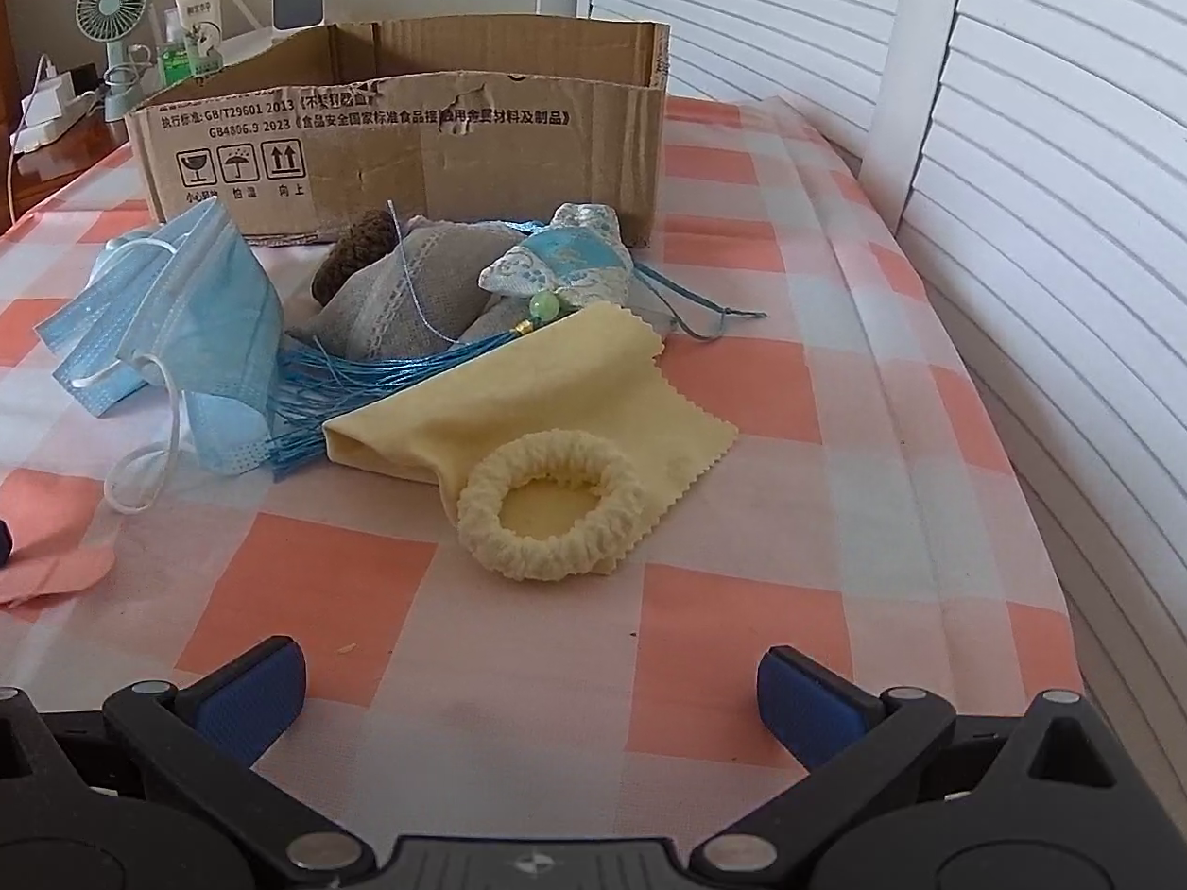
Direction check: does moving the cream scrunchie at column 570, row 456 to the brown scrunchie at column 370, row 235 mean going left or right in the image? left
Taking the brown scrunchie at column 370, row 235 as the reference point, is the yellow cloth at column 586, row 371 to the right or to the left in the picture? right
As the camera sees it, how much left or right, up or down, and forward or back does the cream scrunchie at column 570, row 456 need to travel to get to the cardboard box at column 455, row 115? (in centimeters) left by 4.2 / up by 14.4 / forward by 7.4
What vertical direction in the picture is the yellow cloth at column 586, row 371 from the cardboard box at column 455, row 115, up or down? down
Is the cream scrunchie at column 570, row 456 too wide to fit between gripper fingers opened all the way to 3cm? yes
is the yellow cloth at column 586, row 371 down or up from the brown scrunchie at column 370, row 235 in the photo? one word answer down
